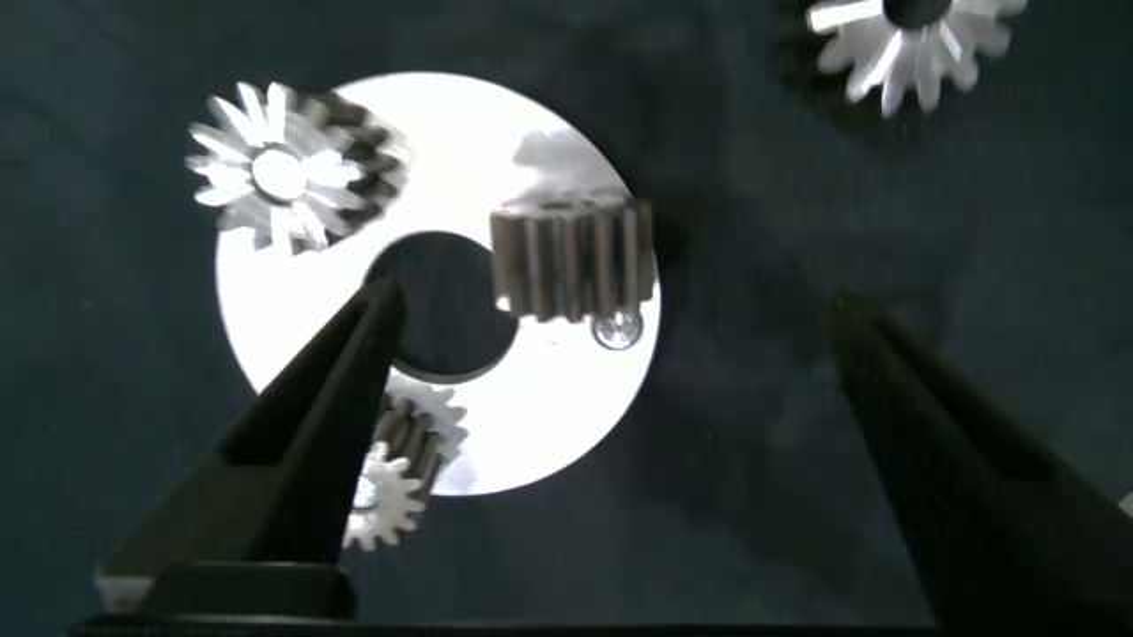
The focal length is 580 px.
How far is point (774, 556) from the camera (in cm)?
21.9
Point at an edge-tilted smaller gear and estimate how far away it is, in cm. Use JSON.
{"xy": [572, 239], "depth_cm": 13.3}
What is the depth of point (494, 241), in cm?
13.9
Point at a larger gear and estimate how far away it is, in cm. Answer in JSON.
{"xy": [903, 59], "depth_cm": 13.4}
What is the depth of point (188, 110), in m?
0.166
